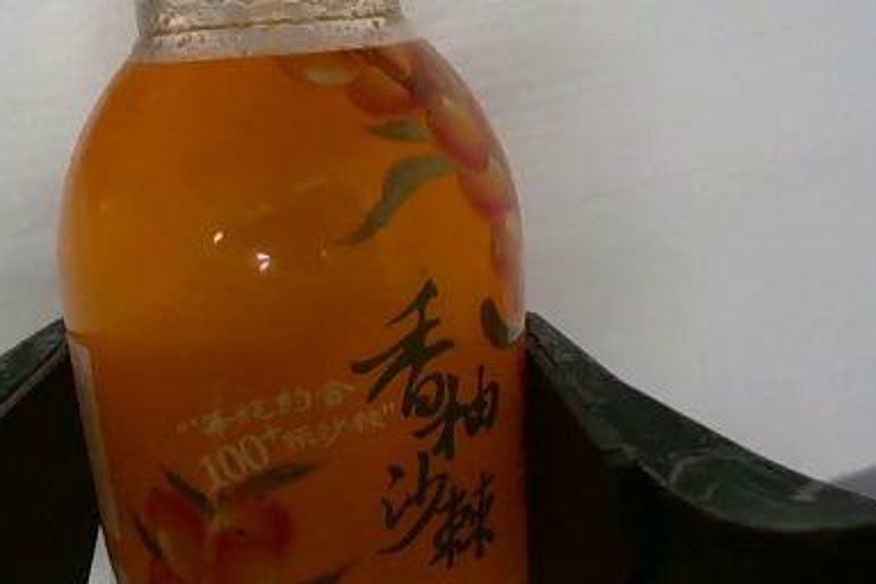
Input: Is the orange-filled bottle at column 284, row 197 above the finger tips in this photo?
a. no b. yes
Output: b
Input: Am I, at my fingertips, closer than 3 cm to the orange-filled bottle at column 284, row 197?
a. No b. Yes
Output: a
